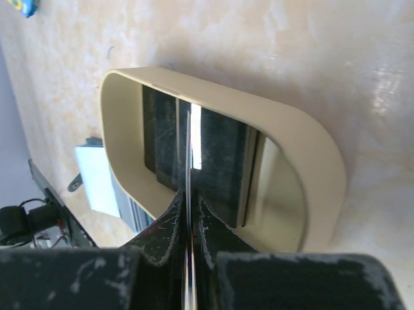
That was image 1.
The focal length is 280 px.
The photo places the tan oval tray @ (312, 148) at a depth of 12 cm.
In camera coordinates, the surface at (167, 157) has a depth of 22 cm.
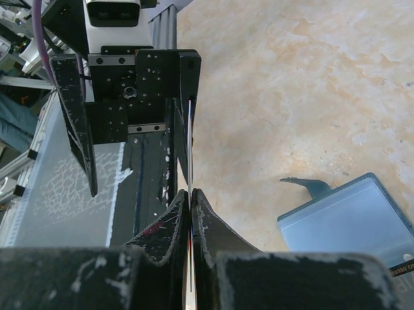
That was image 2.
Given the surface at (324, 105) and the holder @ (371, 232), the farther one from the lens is the surface at (324, 105).
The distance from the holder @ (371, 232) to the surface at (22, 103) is 381 cm.
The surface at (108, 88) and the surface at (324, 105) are 25 cm apart.
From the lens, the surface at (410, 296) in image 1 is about 13 cm away.
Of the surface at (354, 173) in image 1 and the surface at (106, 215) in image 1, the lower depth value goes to the surface at (354, 173) in image 1.
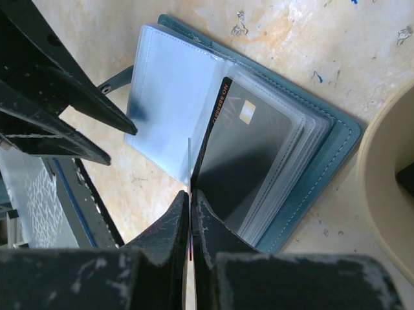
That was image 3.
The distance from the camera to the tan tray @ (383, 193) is 9 cm.
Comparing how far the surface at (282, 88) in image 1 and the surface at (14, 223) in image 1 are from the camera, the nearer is the surface at (282, 88) in image 1.
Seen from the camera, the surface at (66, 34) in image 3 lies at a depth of 35 cm.
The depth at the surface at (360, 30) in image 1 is 12 cm.
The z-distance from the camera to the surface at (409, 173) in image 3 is 10 cm.
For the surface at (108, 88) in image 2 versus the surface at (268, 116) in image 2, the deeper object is the surface at (268, 116) in image 2.
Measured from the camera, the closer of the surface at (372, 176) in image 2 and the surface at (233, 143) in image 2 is the surface at (372, 176) in image 2.
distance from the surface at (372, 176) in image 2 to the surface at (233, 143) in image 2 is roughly 18 cm
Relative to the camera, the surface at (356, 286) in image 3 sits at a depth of 3 cm.
